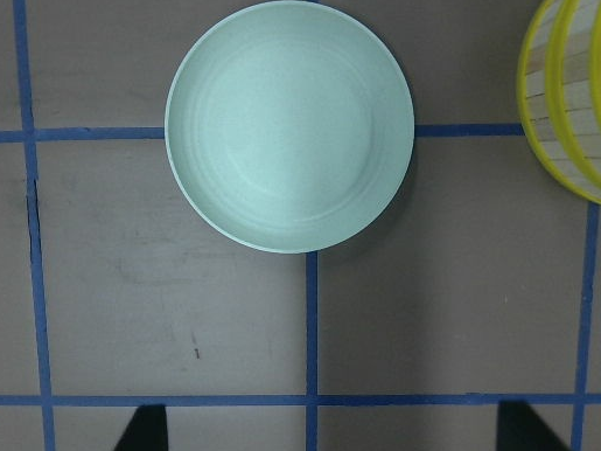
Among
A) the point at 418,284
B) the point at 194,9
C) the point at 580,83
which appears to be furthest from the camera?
the point at 418,284

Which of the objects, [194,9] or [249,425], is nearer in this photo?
[194,9]

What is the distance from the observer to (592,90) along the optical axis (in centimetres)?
34.3

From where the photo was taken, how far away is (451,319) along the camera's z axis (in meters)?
0.482

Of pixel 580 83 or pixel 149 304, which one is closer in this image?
pixel 580 83

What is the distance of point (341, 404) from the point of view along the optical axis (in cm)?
49.4

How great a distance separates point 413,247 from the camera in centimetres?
47.3

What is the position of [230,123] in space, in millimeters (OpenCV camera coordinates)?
(-59, -86, 452)

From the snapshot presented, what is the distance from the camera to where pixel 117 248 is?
1.545 feet

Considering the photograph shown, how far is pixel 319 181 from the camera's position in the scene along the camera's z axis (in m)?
0.461

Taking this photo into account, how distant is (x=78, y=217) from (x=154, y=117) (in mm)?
111

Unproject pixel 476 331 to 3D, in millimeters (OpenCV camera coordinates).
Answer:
(156, 94, 484)

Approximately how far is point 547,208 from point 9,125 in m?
0.467

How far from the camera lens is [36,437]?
49.6cm

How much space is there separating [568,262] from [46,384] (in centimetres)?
48.0

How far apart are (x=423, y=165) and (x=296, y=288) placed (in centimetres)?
15.2

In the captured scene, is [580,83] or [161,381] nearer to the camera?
[580,83]

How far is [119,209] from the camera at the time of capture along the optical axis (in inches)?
18.34

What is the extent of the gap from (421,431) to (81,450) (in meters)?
0.315

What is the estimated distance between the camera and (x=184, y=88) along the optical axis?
434 mm

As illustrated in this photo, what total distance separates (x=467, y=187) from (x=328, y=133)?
128 mm

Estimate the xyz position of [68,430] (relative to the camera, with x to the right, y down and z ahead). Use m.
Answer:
(-0.214, 0.189, 0.495)

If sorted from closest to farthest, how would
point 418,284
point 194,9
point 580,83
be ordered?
1. point 580,83
2. point 194,9
3. point 418,284
